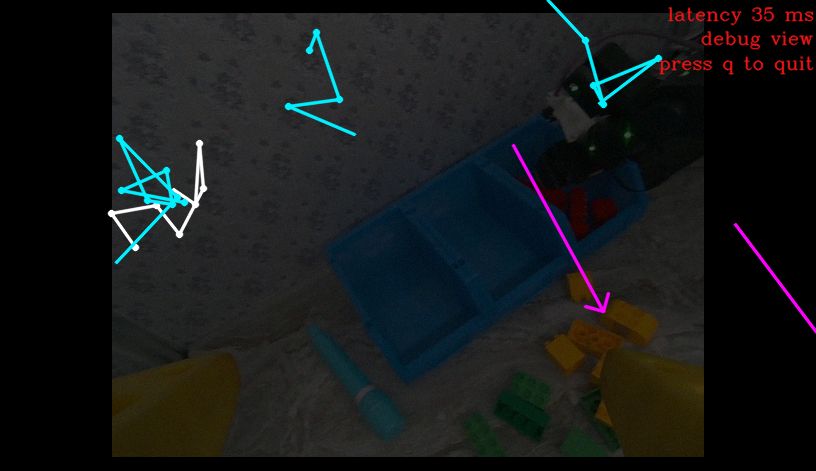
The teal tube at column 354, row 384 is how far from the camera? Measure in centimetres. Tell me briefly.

51.6cm or so.

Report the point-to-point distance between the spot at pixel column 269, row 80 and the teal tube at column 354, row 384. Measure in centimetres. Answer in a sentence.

They're about 43.6cm apart.

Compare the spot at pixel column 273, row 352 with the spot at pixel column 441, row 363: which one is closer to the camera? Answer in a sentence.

The spot at pixel column 441, row 363 is in front.

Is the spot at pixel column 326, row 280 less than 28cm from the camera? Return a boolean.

False

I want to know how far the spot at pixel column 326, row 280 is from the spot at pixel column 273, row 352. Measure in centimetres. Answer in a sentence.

The distance is about 15.5cm.

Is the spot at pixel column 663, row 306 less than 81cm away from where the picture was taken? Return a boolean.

True

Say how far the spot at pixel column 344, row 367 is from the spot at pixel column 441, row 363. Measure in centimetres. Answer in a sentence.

I get 14.5cm.

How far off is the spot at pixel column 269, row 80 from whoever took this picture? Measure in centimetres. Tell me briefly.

Maybe 48.2cm.

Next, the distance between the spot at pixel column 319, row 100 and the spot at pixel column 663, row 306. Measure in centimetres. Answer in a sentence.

It's about 57.3cm.

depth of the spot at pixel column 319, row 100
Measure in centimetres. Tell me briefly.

Approximately 52.9cm.

